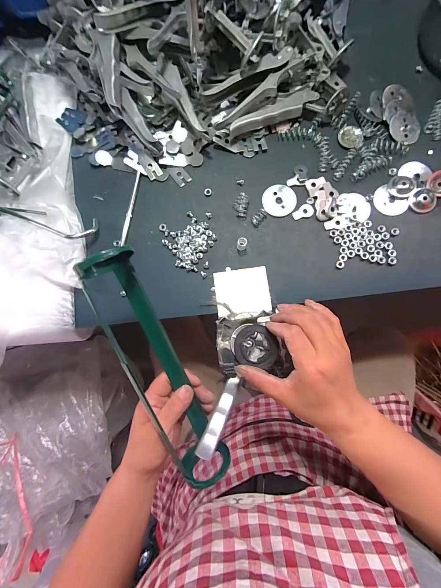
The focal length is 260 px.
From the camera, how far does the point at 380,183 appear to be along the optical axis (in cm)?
35.7

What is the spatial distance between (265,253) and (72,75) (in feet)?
1.240

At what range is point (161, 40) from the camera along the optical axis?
326 millimetres

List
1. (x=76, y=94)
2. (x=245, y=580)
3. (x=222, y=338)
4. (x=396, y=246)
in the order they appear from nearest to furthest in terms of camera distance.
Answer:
(x=245, y=580) < (x=222, y=338) < (x=396, y=246) < (x=76, y=94)

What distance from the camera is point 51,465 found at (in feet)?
1.685

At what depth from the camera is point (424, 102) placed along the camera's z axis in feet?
1.224

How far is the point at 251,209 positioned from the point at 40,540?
76.5cm

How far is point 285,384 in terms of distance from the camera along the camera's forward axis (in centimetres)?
25.4

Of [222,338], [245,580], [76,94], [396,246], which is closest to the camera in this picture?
[245,580]

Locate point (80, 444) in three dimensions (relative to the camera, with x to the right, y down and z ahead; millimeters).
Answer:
(-286, 308, 524)

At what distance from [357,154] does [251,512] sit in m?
0.448

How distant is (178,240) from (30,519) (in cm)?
60.5

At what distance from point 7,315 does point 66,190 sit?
0.194 metres

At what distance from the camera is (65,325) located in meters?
0.355

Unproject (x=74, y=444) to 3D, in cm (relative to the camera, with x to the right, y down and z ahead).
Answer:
(-29.6, 30.5, 51.8)

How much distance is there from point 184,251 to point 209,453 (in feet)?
0.798

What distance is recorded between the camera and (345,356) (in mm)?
252

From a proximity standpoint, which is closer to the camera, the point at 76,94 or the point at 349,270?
the point at 349,270

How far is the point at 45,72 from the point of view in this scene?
1.358 ft

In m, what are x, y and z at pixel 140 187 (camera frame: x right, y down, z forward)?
(-0.119, -0.159, 0.378)

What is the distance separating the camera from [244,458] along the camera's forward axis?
1.141 feet

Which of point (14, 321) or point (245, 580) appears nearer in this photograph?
point (245, 580)

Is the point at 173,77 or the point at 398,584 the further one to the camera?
the point at 173,77
